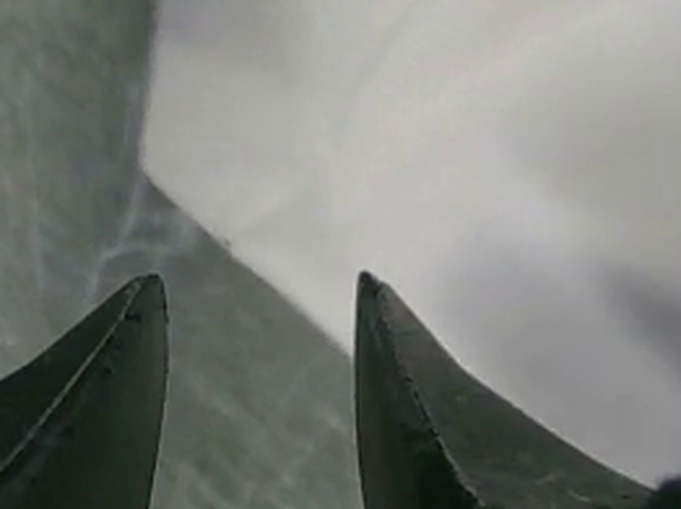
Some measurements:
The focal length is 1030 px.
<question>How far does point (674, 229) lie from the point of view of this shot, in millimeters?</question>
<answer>186mm</answer>
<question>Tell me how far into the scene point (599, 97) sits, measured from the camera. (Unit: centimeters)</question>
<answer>18.9cm</answer>
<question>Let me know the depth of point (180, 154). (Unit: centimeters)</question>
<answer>30.6cm</answer>
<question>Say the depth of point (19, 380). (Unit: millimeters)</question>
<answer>102mm</answer>
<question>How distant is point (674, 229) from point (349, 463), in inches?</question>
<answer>5.1in</answer>
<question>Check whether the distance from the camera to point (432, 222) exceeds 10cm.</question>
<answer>yes</answer>
